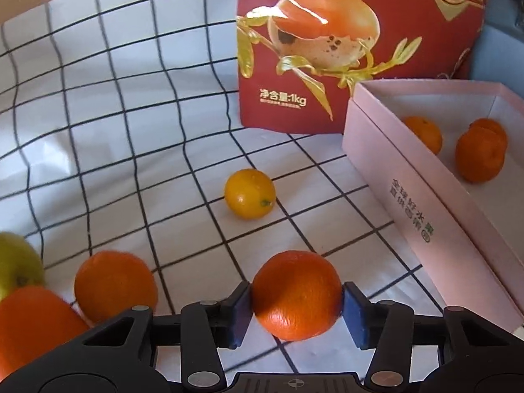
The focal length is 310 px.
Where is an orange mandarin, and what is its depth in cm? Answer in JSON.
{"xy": [296, 293], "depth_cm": 12.9}
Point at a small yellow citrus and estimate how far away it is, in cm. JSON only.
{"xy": [249, 194], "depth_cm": 19.7}
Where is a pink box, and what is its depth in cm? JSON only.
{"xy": [431, 222], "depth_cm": 17.4}
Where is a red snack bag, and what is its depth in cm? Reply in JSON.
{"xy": [357, 35], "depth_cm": 21.0}
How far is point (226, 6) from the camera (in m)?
0.240
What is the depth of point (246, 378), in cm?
6.2
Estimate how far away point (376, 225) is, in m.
0.217
